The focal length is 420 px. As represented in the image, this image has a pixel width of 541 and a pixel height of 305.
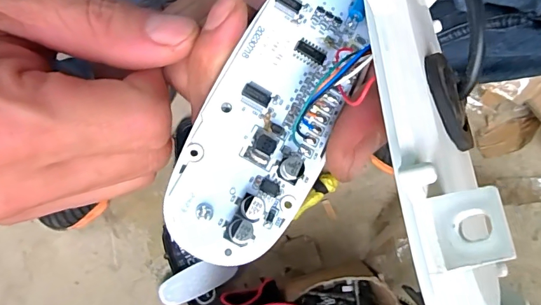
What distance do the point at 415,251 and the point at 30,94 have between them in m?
0.108

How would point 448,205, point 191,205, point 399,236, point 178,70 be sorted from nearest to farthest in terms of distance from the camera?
point 448,205 → point 191,205 → point 178,70 → point 399,236

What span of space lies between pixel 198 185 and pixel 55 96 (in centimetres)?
4.7

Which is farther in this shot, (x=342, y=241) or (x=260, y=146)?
(x=342, y=241)

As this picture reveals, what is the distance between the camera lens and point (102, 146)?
0.416ft

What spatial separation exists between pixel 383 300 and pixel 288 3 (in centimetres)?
51.0

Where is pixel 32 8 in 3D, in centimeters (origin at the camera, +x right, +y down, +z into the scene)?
(-7.2, -4.4, 12.7)

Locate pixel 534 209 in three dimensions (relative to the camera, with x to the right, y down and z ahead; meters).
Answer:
(0.375, 0.080, 0.598)

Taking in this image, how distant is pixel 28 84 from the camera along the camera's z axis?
117 millimetres

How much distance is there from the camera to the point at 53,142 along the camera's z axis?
11.8 centimetres

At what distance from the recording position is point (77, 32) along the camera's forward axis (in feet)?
0.433

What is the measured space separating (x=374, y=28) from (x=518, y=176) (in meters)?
0.591

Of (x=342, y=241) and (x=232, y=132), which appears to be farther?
(x=342, y=241)

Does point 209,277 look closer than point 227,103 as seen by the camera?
No

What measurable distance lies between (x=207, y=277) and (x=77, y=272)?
0.613 feet

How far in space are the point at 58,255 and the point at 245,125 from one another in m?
0.594

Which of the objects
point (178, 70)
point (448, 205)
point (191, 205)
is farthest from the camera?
point (178, 70)

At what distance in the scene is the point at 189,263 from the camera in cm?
60.2

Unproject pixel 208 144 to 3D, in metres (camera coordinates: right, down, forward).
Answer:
(-0.018, -0.003, 0.122)

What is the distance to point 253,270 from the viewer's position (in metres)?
0.607

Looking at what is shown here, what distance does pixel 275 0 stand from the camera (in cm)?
13.7

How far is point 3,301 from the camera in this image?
24.03 inches

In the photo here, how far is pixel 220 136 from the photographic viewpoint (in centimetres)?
12.3
